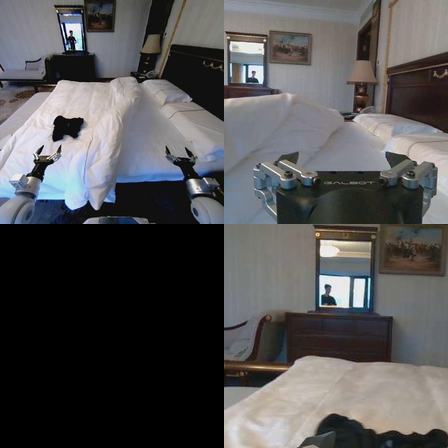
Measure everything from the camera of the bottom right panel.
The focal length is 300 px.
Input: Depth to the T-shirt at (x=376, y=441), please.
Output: around 56 centimeters
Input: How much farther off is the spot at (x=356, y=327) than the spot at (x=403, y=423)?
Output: around 252 centimeters
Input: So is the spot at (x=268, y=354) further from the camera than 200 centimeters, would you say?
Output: yes
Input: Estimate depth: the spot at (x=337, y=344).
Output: around 337 centimeters
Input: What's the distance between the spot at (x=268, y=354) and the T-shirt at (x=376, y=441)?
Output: around 304 centimeters
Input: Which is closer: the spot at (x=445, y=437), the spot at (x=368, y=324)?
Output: the spot at (x=445, y=437)
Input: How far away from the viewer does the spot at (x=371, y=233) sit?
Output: around 366 centimeters
